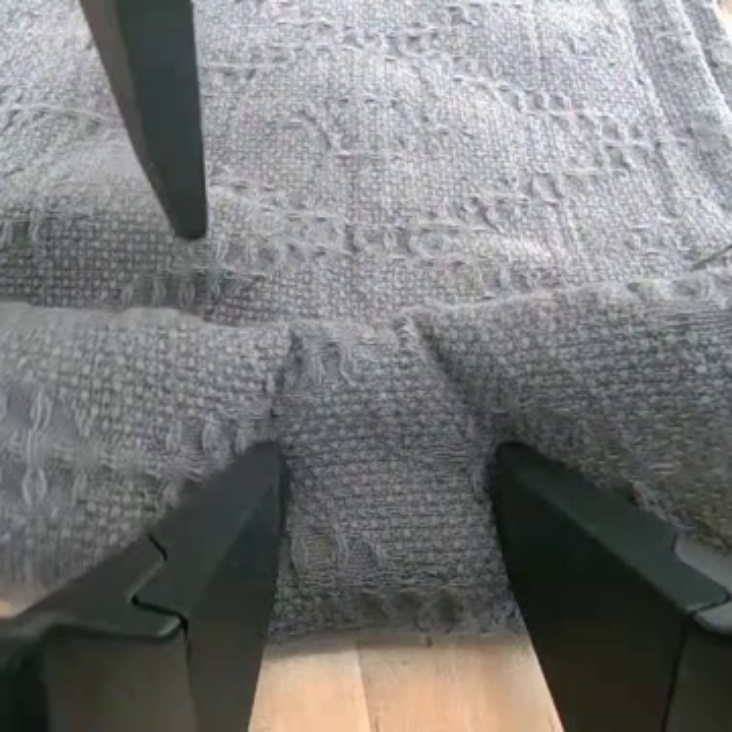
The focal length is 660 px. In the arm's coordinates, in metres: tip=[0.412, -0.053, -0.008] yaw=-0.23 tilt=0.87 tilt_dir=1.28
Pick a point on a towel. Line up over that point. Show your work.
Towel: pixel (395, 184)
Spot straight below the gripper: (401, 480)
Error right in the image ≈ 0.003 m
Error up in the image ≈ 0.072 m
Image right, in the arm's axes = (cos(yaw), sin(yaw)) = (cos(-0.23), sin(-0.23)) = (0.974, -0.228)
Image up, in the arm's axes = (-sin(yaw), cos(yaw)) = (0.228, 0.974)
Move = error right · image right + error up · image up = 0.003 · (0.974, -0.228) + 0.072 · (0.228, 0.974) = (0.019, 0.069) m
New position = tip + move = (0.412, -0.053) + (0.019, 0.069) = (0.431, 0.016) m
Distance to move = √(0.019² + 0.069²) = 0.072 m
Lined up before moving (within 0.02 m)? 0.072 ≥ 0.02, so no
